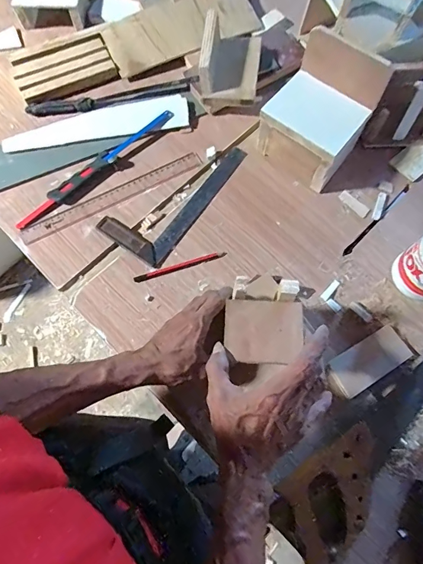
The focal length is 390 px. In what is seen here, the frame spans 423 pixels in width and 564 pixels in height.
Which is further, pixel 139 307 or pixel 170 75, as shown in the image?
pixel 170 75

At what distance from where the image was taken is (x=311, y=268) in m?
0.583

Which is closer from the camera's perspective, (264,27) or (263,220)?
(263,220)

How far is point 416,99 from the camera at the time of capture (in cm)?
58.2

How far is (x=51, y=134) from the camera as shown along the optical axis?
25.62 inches

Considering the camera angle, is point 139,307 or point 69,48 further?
point 69,48

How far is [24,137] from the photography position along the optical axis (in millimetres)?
648

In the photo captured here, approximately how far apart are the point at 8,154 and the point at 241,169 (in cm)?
38.1

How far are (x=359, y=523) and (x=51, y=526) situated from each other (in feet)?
1.194

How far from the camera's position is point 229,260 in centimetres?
58.4

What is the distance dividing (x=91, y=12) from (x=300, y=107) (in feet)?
1.515

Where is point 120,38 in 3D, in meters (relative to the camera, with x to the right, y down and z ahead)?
(-0.161, -0.429, 0.685)

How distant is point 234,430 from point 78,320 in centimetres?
107.2

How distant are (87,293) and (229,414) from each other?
0.988ft

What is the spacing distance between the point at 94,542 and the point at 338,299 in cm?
42.7

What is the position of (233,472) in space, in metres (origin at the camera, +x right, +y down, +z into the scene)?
(0.020, 0.174, 0.355)

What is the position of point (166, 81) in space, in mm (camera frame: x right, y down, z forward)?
(-80, -353, 683)

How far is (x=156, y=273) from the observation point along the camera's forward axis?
57.5 centimetres

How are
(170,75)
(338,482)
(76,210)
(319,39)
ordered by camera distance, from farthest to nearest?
1. (170,75)
2. (76,210)
3. (319,39)
4. (338,482)

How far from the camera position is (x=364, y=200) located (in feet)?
2.034

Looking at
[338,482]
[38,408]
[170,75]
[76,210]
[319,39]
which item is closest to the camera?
[38,408]

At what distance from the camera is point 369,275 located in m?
0.577

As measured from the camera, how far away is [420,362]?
527mm
